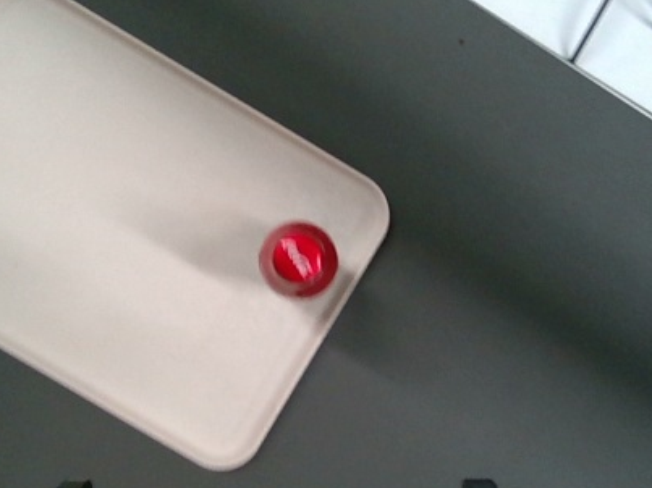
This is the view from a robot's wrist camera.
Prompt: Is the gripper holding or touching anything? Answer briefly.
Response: No, nothing that can be seen

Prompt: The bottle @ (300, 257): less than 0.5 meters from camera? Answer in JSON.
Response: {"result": true}

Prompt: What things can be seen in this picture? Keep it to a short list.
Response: A cream tray, a red-topped bottle, a dark grey surface and some white tiles or panels

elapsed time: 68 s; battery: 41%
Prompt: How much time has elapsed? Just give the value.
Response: 68 s

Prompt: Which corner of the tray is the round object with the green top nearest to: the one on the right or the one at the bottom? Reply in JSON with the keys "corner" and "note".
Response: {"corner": "right", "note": "The round object's top is red, not green."}

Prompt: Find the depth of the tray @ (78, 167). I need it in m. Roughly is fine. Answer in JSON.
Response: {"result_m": 0.51}

